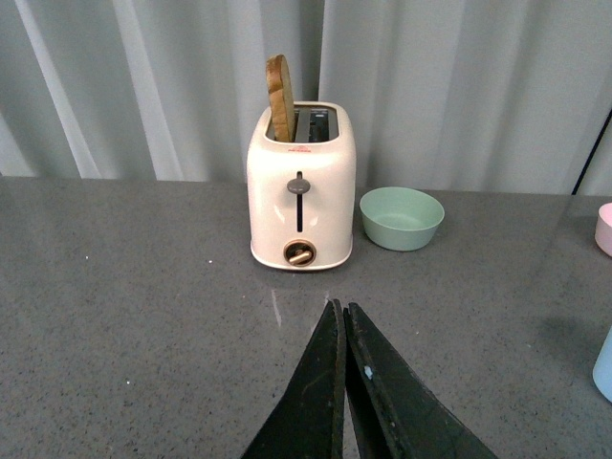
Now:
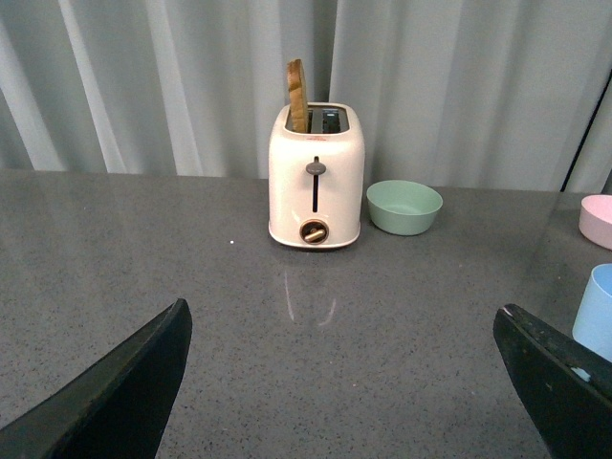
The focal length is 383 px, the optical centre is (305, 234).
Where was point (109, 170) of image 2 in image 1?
[82, 175]
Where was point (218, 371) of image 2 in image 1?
[184, 430]
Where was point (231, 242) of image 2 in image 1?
[210, 261]
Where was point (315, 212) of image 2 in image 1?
[299, 232]
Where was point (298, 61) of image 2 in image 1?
[280, 58]
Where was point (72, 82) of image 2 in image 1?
[34, 80]
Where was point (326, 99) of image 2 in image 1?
[315, 98]
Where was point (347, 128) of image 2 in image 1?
[336, 135]
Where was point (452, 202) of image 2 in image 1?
[455, 209]
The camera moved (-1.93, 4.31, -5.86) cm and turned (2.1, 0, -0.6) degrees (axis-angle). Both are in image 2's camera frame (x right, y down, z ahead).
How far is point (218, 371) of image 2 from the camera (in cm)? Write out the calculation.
Same point in image 1: (184, 430)
Lens distortion: small
Corrected for the turn = (184, 430) rotated by (-2.1, 0, 0.6) degrees = (179, 447)
Parallax in y = 447 − 371 = 76 px
Pixels from centre = 447 − 234 = 213 px
Depth = (focal length × move down − pixels from centre × move ahead) / parallax = (383 × 4.31 − 213 × (-5.86)) / 76 = (1650.73 − (-1248.18)) / 76 = 2898.91 / 76 = 38.1 cm
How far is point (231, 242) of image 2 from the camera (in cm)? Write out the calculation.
Same point in image 1: (210, 261)
Lens distortion: small
Corrected for the turn = (210, 261) rotated by (-2.1, 0, 0.6) degrees = (209, 274)
Parallax in y = 274 − 242 = 32 px
Pixels from centre = 274 − 234 = 40 px
Depth = (focal length × move down − pixels from centre × move ahead) / parallax = (383 × 4.31 − 40 × (-5.86)) / 32 = (1650.73 − (-234.4)) / 32 = 1885.13 / 32 = 58.9 cm
